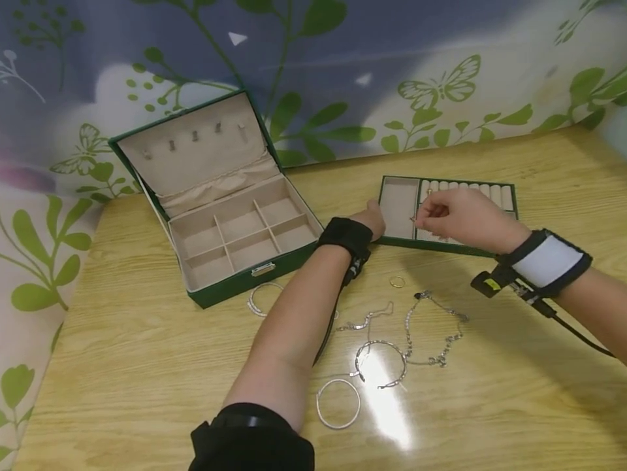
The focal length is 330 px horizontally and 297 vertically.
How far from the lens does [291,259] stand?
0.500 m

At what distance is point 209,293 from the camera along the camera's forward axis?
50.1 centimetres

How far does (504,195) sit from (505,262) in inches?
10.83

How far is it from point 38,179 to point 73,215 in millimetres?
83

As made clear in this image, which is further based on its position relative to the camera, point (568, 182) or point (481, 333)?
point (568, 182)

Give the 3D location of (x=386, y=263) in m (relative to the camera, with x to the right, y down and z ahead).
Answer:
(0.114, 0.050, 0.522)

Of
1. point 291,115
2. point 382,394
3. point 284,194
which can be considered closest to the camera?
point 382,394

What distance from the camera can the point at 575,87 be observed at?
0.579 metres

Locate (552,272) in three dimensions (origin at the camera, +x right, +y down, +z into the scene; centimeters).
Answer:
(21.4, 3.7, 30.7)

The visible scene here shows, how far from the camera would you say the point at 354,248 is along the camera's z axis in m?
0.424

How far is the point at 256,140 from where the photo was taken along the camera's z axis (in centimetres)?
56.0

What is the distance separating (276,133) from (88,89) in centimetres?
29.2

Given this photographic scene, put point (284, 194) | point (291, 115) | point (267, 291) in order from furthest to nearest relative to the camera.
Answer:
point (284, 194) → point (291, 115) → point (267, 291)

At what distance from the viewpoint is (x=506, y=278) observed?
13.64 inches

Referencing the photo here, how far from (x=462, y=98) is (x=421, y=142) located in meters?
0.117

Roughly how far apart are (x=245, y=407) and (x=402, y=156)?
594mm

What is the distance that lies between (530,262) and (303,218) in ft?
1.140

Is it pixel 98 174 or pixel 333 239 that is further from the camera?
pixel 98 174

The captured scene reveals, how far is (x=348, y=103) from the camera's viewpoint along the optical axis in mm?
553

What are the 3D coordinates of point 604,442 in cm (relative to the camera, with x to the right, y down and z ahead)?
(31.0, 24.7, 36.8)

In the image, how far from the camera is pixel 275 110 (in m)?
0.557

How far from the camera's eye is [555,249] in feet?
1.029

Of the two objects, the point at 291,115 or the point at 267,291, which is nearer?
the point at 267,291
